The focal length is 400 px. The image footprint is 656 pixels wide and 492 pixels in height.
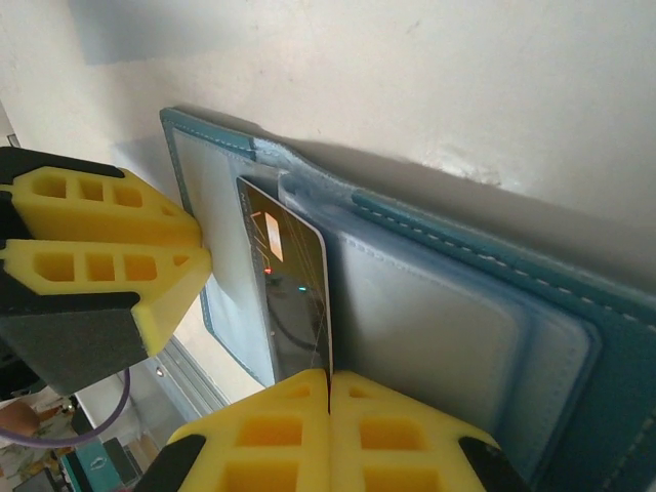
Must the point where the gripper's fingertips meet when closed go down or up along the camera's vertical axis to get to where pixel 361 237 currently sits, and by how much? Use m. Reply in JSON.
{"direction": "up", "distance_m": 0.035}

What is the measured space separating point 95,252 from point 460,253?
109 mm

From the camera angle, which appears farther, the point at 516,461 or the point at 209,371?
the point at 209,371

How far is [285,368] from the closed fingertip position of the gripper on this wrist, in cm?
3.4

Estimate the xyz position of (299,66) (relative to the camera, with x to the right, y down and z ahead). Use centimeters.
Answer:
(-0.6, -4.0, 8.8)

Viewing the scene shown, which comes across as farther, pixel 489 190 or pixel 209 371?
pixel 209 371

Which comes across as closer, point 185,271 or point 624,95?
point 624,95

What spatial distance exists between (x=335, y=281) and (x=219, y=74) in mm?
68

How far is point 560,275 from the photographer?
0.199 ft

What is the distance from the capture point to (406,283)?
7.7cm

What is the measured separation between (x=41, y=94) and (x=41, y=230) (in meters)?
0.223

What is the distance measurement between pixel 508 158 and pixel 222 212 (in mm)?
96

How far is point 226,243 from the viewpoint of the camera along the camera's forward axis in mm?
142

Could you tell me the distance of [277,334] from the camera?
0.124m

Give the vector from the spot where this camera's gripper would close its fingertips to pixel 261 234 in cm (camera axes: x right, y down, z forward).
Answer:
(-1.9, -3.7, 1.7)

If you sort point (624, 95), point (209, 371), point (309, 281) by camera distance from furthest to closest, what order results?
point (209, 371) → point (309, 281) → point (624, 95)

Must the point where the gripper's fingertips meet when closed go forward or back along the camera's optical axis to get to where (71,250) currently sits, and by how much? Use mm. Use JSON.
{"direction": "forward", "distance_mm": 27}

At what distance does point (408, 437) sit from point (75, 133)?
0.284 metres

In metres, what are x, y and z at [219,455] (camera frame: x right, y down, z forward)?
(-0.015, 0.030, 0.058)

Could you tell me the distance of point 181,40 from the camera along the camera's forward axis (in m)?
0.120

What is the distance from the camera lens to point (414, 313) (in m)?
0.078

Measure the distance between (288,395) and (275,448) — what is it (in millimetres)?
17

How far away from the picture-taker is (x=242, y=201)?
118mm

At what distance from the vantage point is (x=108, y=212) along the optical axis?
13.8 cm

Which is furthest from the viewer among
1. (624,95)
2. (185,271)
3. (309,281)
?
(185,271)

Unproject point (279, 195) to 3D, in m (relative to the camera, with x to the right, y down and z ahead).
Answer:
(-0.012, -0.013, 0.100)

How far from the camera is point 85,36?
0.586ft
